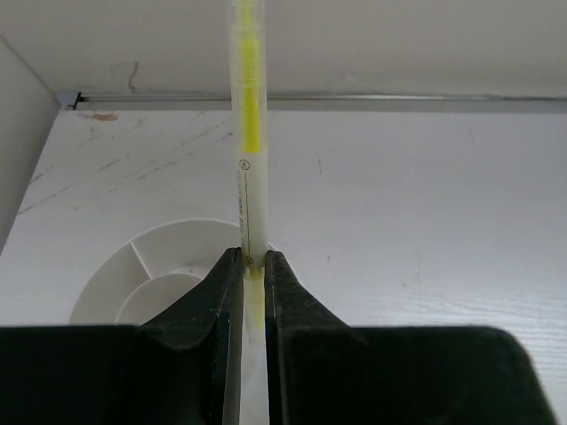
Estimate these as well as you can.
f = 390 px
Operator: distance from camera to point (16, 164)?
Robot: It's 40.1cm away.
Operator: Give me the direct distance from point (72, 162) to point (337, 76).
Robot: 28.7cm or so.
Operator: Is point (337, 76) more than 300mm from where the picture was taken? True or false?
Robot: true
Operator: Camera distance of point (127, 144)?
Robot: The depth is 40.1cm.
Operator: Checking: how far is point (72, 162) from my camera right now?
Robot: Maybe 39.5cm.
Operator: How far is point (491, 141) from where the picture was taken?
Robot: It's roughly 37.3cm from the lens.
